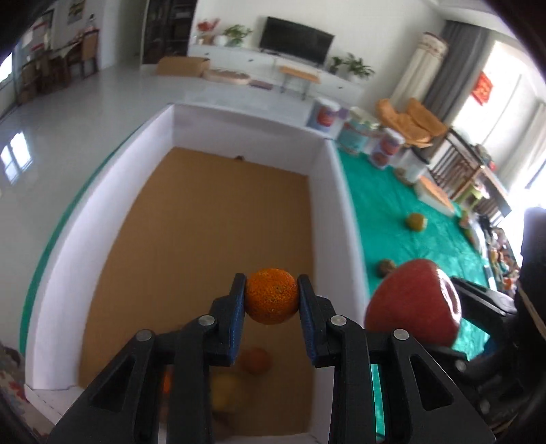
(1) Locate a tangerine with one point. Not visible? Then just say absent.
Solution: <271, 295>
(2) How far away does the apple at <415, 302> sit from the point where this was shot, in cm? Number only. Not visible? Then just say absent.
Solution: 9.0
